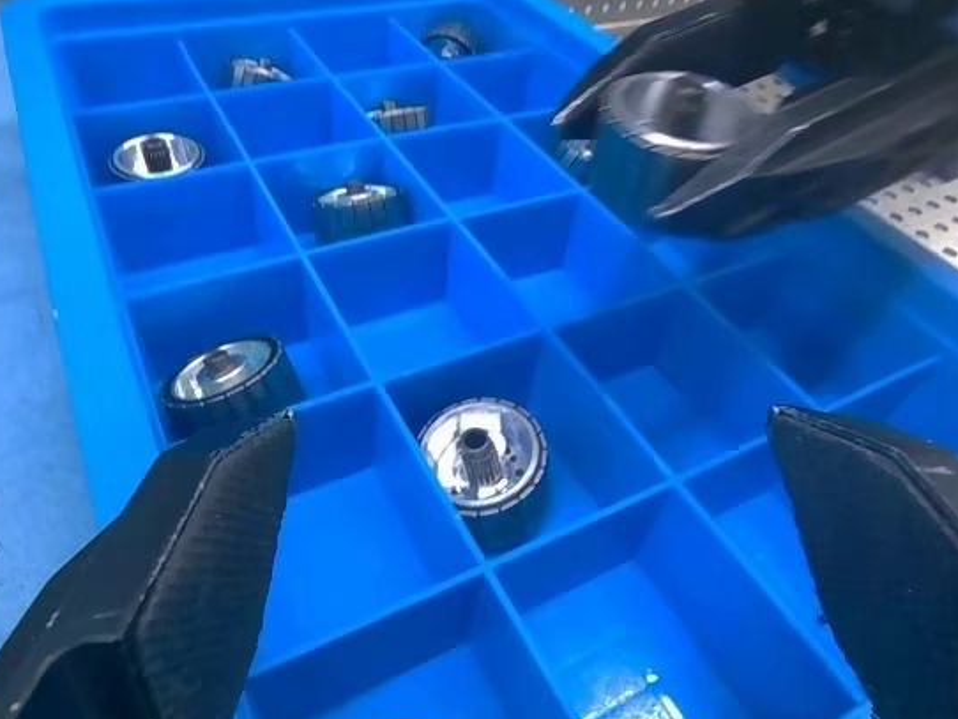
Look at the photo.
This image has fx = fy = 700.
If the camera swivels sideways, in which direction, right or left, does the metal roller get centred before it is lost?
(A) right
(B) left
(A) right
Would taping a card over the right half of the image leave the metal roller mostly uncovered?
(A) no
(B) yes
(A) no
